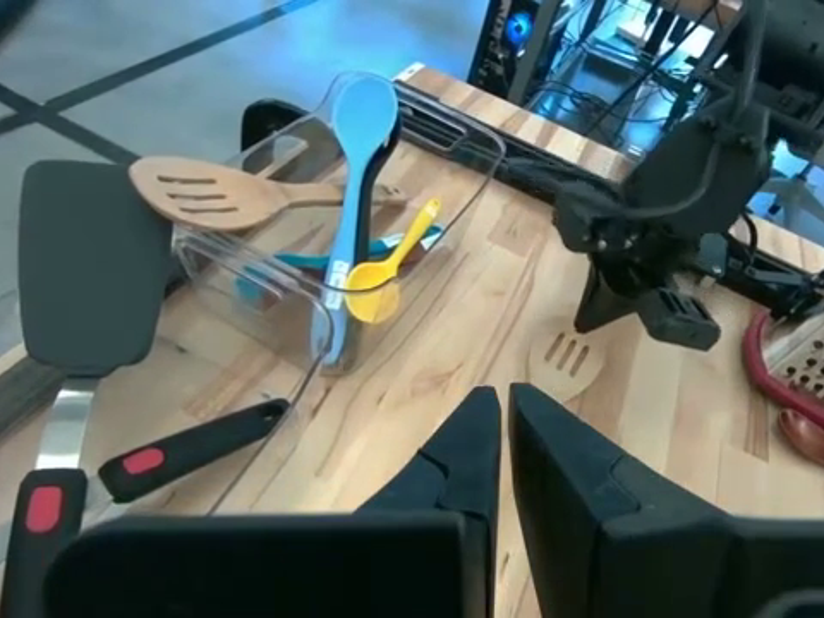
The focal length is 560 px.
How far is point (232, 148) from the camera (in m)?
1.902
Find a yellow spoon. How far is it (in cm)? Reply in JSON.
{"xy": [371, 306], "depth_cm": 41.2}
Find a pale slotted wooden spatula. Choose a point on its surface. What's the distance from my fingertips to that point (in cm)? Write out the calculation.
Where the fingertips would meet: pixel (508, 411), depth ≈ 11.0 cm
Pale slotted wooden spatula: pixel (565, 361), depth ≈ 48.5 cm
Ahead = object depth − fingertip depth = 48.5 − 11.0 = 37.5 cm
Right of the fingertips ≈ 8.5 cm
Down from the fingertips ≈ 2.2 cm
Distance = √(ahead² + right² + down²) = √(37.5² + 8.5² + 2.2²) = 38.5 cm
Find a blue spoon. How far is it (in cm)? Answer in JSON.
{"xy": [363, 112], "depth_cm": 48.9}
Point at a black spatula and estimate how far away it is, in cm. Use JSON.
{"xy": [93, 234], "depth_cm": 31.2}
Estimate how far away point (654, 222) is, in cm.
36.8
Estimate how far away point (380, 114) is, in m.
0.490
